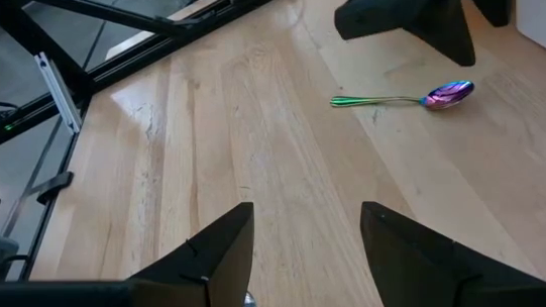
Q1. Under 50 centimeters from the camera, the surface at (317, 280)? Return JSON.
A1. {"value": true}

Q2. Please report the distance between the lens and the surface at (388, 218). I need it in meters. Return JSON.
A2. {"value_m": 0.089}

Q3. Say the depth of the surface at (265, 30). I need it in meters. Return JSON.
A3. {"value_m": 0.522}

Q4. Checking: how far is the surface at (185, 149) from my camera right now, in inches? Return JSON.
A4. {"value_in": 16.2}

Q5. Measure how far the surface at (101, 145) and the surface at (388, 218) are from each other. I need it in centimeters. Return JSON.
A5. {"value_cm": 51.6}

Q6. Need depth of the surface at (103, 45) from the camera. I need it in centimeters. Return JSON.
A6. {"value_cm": 325.0}

